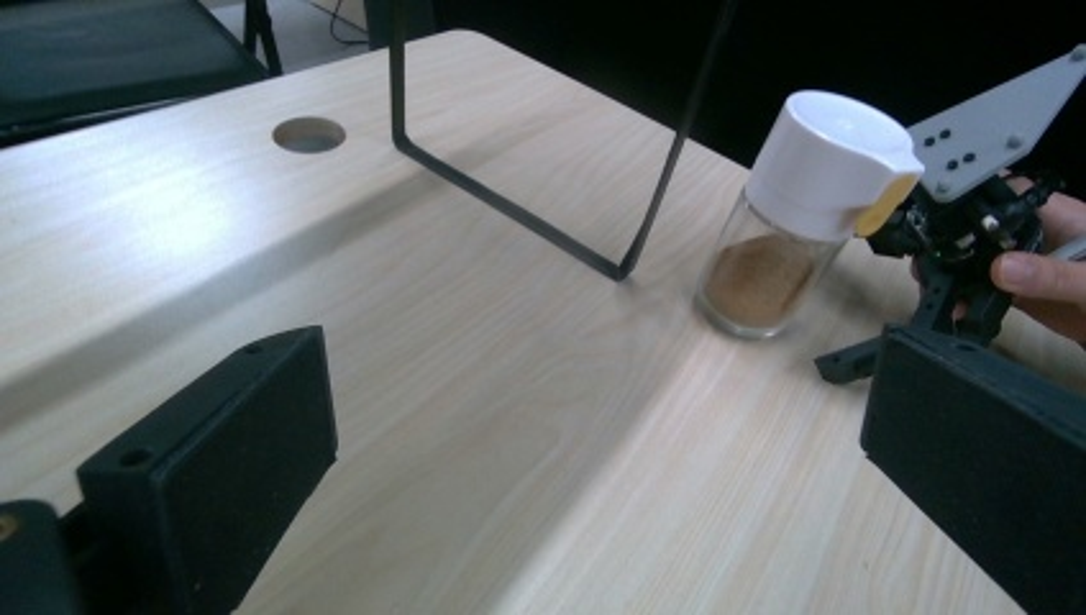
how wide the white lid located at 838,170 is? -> roughly 6.0 cm
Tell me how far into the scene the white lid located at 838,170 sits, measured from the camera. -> roughly 23.1 cm
